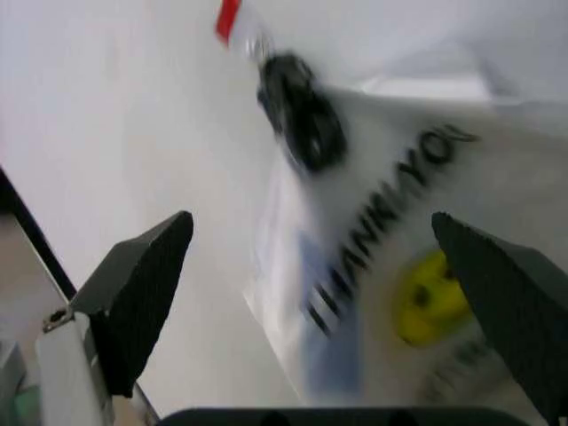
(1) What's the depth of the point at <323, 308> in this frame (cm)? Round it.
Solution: The camera is 28 cm from the point at <323, 308>.
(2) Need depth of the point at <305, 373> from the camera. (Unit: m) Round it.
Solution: The point at <305, 373> sits about 0.28 m away.
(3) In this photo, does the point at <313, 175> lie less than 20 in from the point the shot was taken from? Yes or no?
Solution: yes
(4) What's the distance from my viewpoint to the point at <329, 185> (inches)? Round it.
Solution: I'd say 11 in.
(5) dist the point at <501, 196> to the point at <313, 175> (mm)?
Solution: ~162 mm
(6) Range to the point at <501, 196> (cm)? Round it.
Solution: 24 cm or so.
